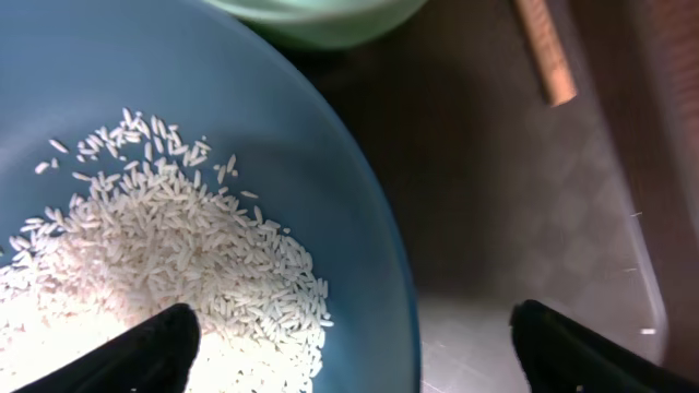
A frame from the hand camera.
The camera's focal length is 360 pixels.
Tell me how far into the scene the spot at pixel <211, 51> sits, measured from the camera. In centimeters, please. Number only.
10.0
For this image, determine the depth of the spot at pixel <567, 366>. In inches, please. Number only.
2.9
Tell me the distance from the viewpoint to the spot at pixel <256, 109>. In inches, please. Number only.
4.3
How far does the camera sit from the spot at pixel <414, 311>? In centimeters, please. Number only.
8.5
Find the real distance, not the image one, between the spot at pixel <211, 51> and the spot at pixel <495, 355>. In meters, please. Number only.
0.138
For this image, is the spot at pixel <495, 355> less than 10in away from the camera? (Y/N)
Y
